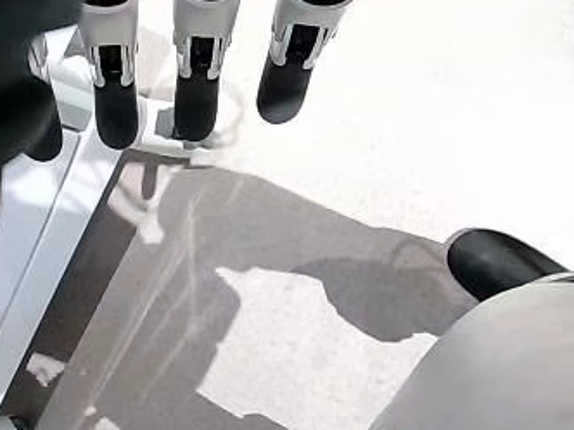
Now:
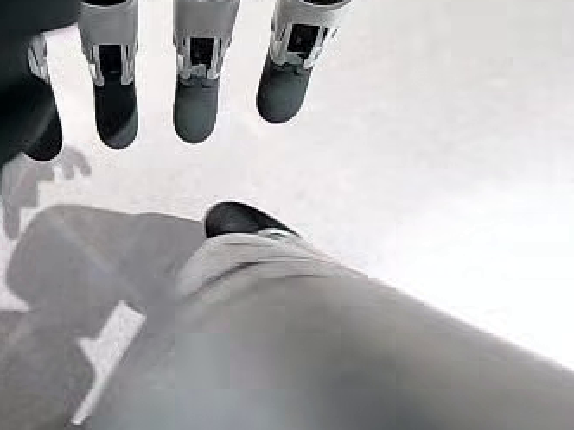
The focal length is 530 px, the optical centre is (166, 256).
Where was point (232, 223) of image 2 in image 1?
[475, 246]
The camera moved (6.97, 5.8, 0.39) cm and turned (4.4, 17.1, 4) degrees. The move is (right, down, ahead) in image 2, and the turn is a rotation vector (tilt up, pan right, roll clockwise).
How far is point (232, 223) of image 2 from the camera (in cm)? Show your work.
In image 1: (475, 246)
Lens distortion: small
Without the rotation = (475, 246) rotated by (-4.4, -17.1, -4) degrees = (290, 272)
Shift in x = 290 - 232 = 58 px
Pixels from centre = 290 - 166 = 124 px
Depth = (focal length * move right - pixels from centre * move ahead) / shift = (530 * 6.97 - 124 * 0.39) / 58 = (3694.1 - 48.36) / 58 = 3645.74 / 58 = 62.9 cm
